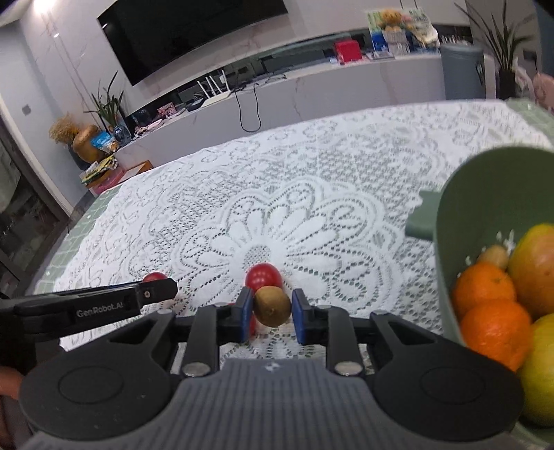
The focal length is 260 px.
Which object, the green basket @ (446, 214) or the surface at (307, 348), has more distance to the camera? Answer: The surface at (307, 348) is farther.
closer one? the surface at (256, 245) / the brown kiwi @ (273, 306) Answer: That would be the brown kiwi @ (273, 306).
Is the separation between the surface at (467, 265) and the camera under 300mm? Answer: Yes.
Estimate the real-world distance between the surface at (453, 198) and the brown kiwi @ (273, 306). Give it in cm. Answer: Close to 12.0cm.
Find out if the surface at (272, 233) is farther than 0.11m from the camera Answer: Yes.
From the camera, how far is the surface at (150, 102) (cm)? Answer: It's 168.7cm away.
